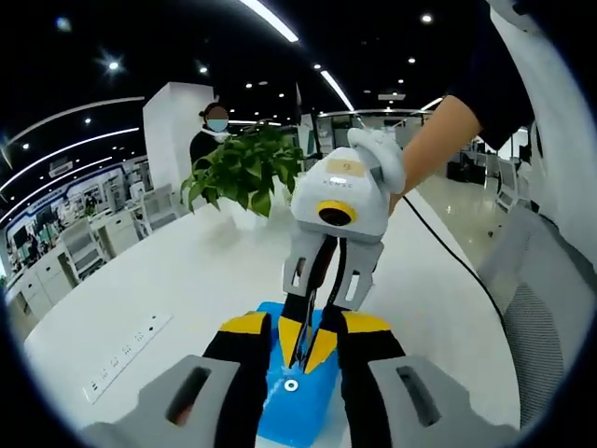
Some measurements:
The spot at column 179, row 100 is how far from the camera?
Around 2.278 metres.
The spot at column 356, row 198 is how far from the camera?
Around 0.118 metres.
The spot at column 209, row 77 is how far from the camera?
Around 2.656 metres.
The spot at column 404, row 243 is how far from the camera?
Around 0.438 metres.
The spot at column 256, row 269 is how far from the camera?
Around 0.424 metres.
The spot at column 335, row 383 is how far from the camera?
Around 0.171 metres.
